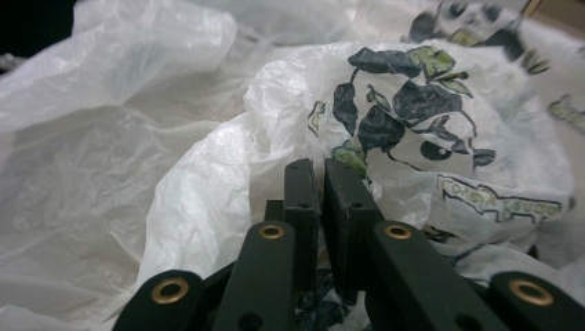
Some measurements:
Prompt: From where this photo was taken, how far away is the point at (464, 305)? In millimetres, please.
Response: 48 mm

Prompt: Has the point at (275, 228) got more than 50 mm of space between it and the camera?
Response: Yes

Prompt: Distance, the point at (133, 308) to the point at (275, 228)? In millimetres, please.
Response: 32 mm

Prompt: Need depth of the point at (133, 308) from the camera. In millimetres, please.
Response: 52 mm

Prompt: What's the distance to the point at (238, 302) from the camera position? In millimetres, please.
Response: 50 mm

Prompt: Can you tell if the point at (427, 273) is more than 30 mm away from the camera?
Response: Yes

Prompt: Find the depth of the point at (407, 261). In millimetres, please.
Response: 59 mm

